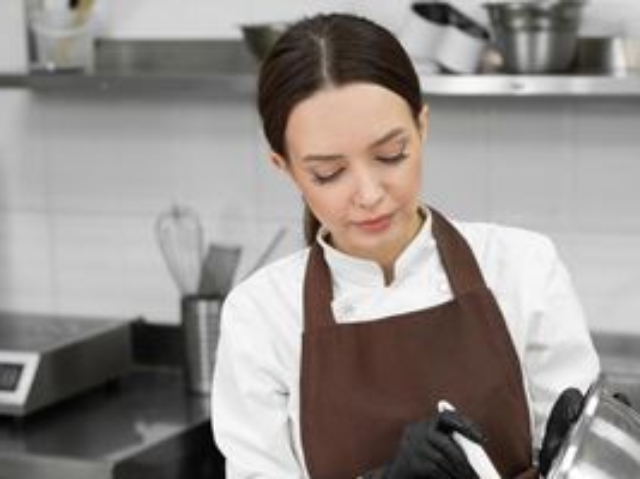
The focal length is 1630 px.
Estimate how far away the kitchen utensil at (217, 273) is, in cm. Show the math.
Edge pixels: (224, 243), (215, 296)
True span ~ 11.9 cm
Span in the image = sqrt((224 - 215)**2 + (296 - 243)**2) = 54 px
Depth = focal length * true span / span in the image = 1630 * 11.9 / 54 = 359.2 cm
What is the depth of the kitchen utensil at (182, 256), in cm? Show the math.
Edge pixels: (169, 207), (198, 292)
True span ~ 20.6 cm
Span in the image = sqrt((198 - 169)**2 + (292 - 207)**2) = 90 px
Depth = focal length * true span / span in the image = 1630 * 20.6 / 90 = 373.1 cm
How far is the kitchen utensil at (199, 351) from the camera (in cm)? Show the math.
Edge pixels: (207, 295), (194, 393)
True span ~ 21.7 cm
Span in the image = sqrt((207 - 194)**2 + (393 - 295)**2) = 99 px
Depth = focal length * true span / span in the image = 1630 * 21.7 / 99 = 357.3 cm
